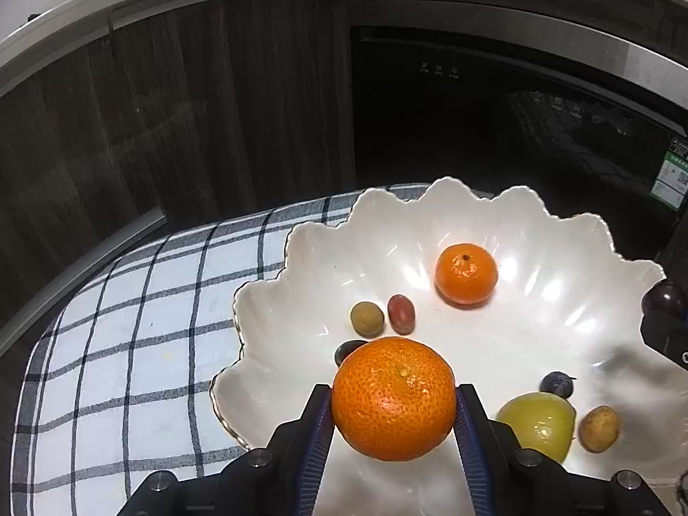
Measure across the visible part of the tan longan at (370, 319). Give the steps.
True span: about 2.3 cm
Edge pixels: (351, 322), (384, 317)
Span in the image = sqrt((384 - 351)^2 + (322 - 317)^2) = 33 px
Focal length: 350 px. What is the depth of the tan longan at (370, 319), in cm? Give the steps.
Depth = focal length * true span / span in the image = 350 * 2.3 / 33 = 24.4 cm
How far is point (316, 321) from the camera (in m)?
0.224
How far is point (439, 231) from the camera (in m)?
0.264
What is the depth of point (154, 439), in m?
0.182
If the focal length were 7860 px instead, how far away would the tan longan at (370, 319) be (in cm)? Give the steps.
Depth = focal length * true span / span in the image = 7860 * 2.3 / 33 = 547.8 cm
